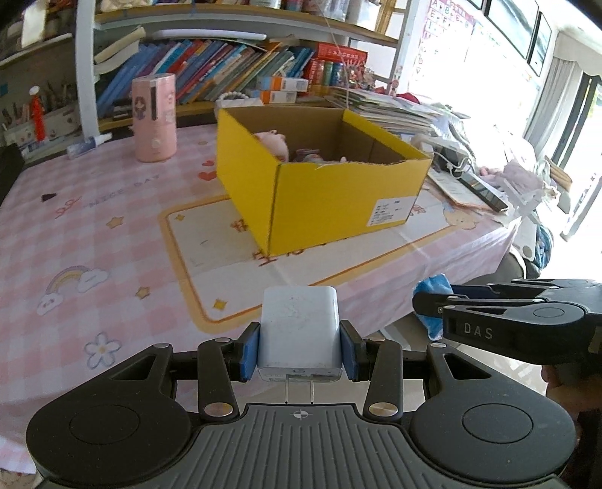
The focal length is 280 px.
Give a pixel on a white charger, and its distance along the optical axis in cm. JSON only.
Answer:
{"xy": [300, 331], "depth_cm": 13.5}

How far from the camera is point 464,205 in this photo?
1.746 ft

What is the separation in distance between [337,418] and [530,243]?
146.0 centimetres

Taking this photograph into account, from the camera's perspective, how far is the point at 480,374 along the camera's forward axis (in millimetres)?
69

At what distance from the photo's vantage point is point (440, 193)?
550 mm

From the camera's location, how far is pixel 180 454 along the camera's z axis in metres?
0.043

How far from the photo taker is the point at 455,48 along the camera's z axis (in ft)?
3.740

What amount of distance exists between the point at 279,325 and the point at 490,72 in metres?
2.398

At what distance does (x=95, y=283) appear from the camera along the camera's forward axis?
0.825 feet

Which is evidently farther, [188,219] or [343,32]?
[343,32]

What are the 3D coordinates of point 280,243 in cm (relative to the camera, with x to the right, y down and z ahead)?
(-2.4, -1.8, 31.7)

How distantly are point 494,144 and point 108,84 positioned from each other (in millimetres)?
2245

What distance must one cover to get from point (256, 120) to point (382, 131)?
0.667ft

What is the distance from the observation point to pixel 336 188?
0.969 feet

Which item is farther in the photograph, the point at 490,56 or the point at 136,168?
the point at 490,56

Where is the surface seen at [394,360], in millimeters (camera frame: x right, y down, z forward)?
(30, 33, 84)

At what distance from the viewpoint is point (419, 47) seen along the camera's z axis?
1.061 m

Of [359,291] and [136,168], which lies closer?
[359,291]
